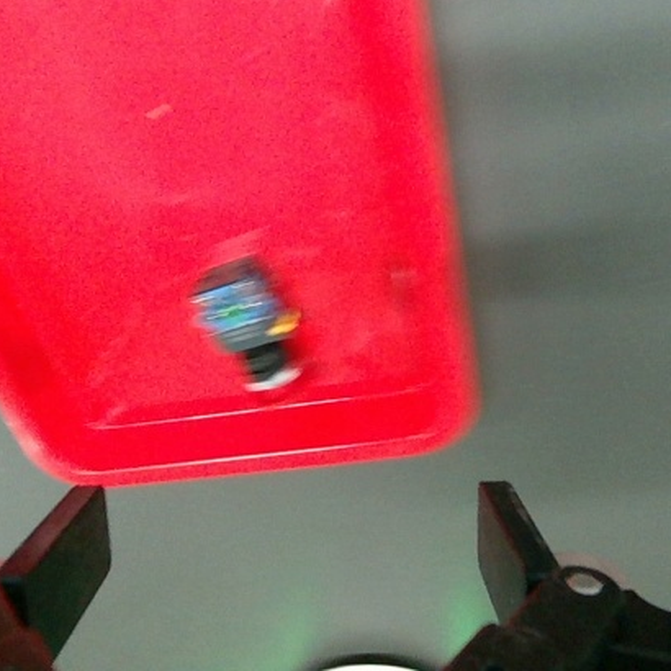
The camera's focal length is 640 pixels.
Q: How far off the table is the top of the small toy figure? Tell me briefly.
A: The top of the small toy figure is 1.0 in above the table.
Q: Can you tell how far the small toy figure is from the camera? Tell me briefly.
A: The small toy figure is at a depth of 12.9 in.
